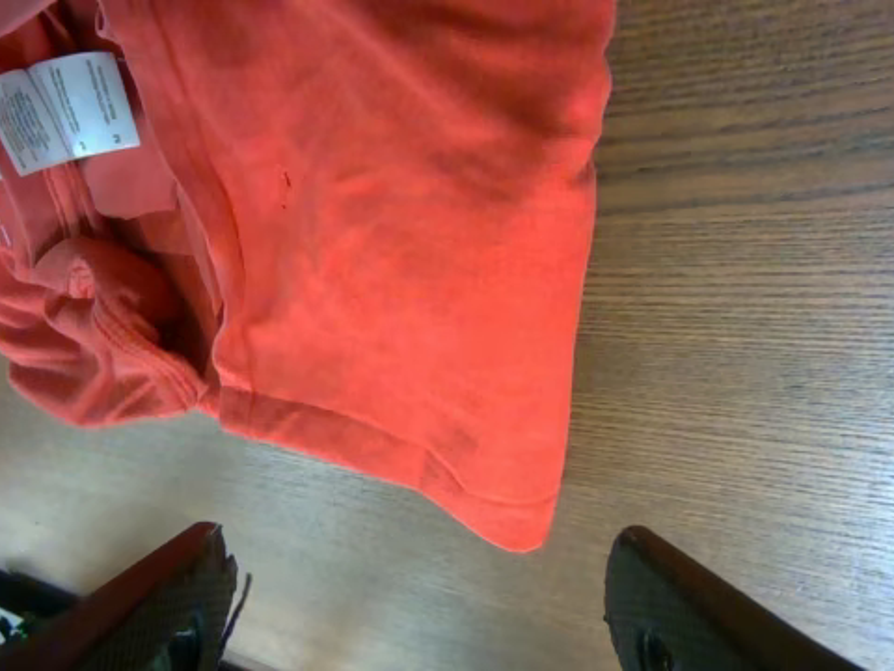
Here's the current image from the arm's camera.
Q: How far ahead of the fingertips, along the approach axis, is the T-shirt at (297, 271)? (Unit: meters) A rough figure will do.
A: About 0.12 meters
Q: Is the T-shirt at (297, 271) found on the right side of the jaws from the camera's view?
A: No
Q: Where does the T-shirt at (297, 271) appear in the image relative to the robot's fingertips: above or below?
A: Above
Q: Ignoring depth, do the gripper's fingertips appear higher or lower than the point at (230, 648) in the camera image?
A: Higher
